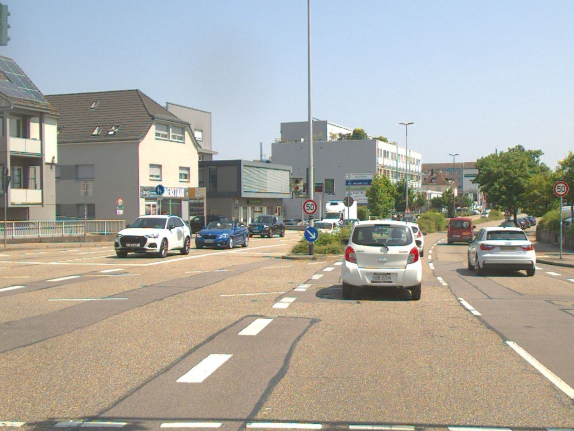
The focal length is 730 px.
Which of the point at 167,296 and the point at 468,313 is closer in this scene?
the point at 468,313

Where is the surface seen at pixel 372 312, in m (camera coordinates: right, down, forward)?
(1.46, 1.57, 12.36)

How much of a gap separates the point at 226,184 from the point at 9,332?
2691 inches

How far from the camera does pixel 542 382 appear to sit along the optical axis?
7021mm

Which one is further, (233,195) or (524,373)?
(233,195)

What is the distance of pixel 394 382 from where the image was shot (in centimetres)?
704

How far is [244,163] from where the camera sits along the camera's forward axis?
77897 mm

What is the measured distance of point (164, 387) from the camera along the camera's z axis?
22.6ft

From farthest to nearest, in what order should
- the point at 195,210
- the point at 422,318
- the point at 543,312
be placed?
the point at 195,210
the point at 543,312
the point at 422,318

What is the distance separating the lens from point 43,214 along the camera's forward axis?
52.3 metres

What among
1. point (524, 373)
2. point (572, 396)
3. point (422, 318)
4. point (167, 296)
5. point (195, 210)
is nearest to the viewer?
point (572, 396)

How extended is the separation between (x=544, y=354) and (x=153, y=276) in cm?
1312

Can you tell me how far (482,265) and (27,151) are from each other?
36.3 m

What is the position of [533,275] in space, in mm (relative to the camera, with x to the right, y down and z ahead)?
(7151, 1674, 20770)

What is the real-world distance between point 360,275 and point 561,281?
764 cm

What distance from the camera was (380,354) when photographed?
333 inches

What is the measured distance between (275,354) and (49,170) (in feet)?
156

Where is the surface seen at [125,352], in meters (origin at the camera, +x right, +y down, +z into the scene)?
(-1.85, 1.50, 8.64)

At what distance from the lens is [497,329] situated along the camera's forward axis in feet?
34.2

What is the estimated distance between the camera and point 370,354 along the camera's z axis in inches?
334

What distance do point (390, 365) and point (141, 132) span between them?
57.8 m

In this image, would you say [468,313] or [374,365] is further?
[468,313]

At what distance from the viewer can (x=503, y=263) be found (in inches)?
806
